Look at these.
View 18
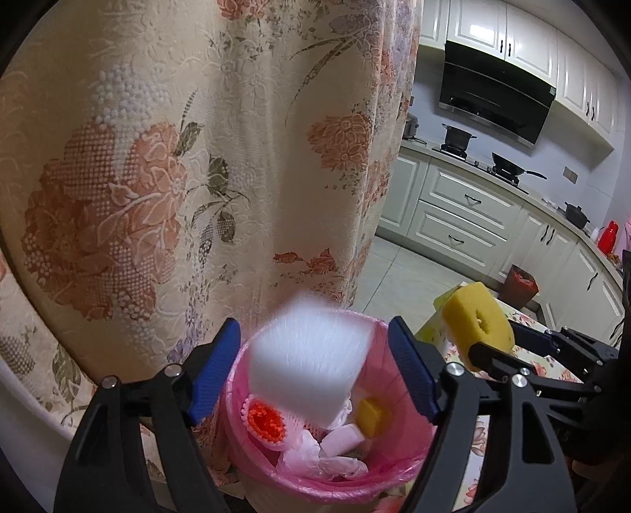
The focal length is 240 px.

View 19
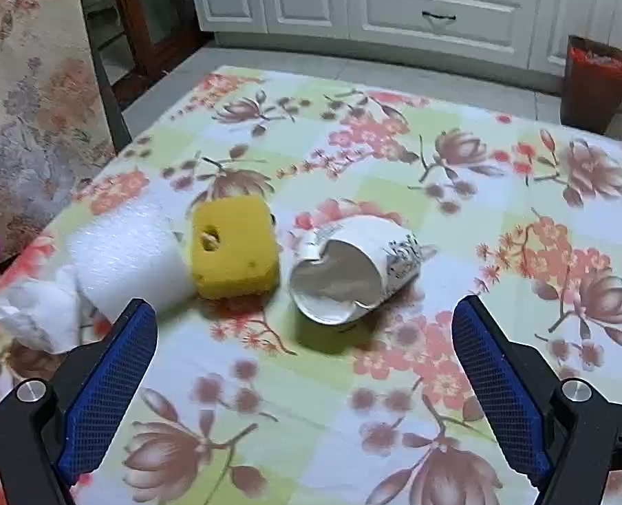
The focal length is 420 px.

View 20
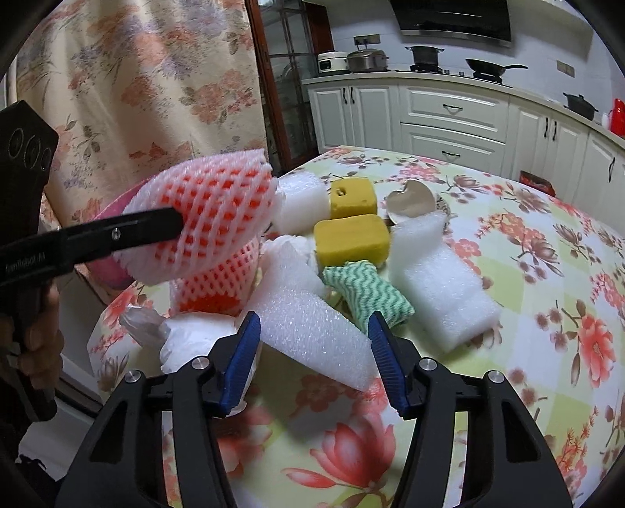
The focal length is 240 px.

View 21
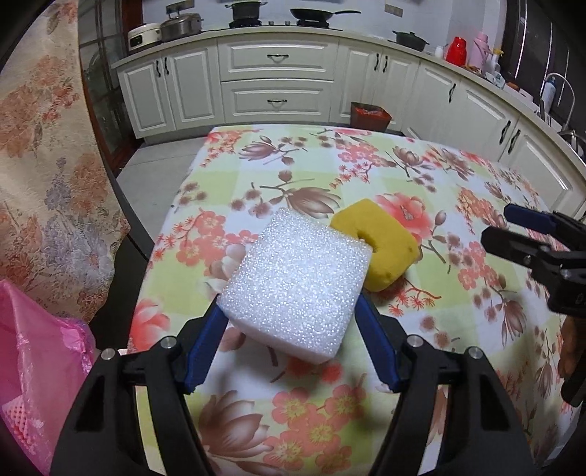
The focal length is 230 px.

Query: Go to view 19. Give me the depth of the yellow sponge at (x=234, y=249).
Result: 257 mm, roughly.
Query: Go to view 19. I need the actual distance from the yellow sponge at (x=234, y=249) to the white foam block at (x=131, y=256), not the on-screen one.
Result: Looks like 63 mm.
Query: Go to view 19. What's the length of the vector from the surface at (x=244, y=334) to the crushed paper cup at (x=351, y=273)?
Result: Best guess: 80 mm.
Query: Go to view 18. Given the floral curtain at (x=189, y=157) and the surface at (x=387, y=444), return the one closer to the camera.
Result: The floral curtain at (x=189, y=157) is in front.
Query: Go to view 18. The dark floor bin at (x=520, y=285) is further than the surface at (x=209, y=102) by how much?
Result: I'd say 1072 mm.
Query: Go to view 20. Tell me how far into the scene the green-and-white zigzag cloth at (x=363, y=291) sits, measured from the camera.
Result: About 158 mm.
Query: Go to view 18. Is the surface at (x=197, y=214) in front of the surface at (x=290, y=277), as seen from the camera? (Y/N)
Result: Y.
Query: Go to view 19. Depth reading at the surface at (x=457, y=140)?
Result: Depth: 348 mm.
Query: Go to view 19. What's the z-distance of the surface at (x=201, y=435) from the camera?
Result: Roughly 215 mm from the viewpoint.
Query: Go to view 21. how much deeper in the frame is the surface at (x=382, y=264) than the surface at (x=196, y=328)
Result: Around 64 mm deeper.
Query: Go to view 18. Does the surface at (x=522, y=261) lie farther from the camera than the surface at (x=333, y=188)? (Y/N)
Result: Y.
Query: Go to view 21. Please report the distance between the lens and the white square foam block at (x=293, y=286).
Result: 104 mm or so.
